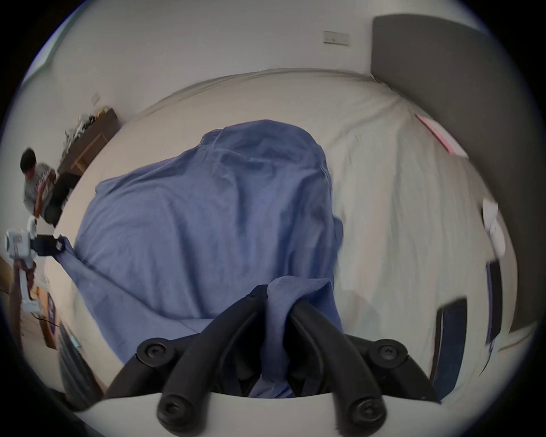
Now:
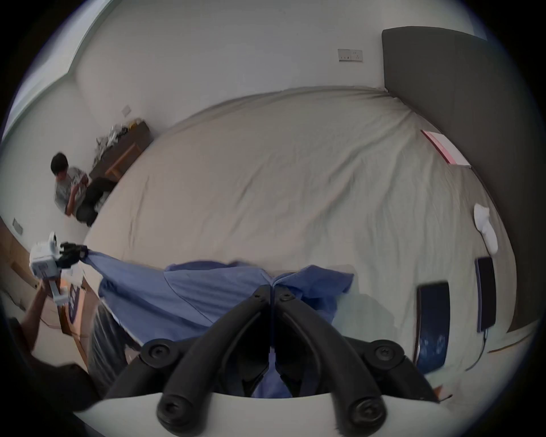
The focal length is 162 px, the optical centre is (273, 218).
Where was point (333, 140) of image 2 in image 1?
[318, 114]
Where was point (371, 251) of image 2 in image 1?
[384, 263]
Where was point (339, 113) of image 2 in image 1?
[324, 90]
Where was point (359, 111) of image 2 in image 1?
[346, 90]
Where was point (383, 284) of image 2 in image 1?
[399, 311]
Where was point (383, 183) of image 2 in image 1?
[387, 166]
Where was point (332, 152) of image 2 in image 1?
[317, 126]
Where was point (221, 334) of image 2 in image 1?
on the gripper
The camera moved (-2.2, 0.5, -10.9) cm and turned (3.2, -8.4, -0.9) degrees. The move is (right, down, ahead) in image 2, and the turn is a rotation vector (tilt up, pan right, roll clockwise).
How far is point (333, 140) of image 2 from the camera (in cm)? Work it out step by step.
In image 1: (318, 114)
Lens distortion: too large to triangulate
Estimated depth ≈ 43.3 cm
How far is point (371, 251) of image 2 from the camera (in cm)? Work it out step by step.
In image 1: (384, 263)
Lens distortion: too large to triangulate
Estimated depth ≈ 23.7 cm
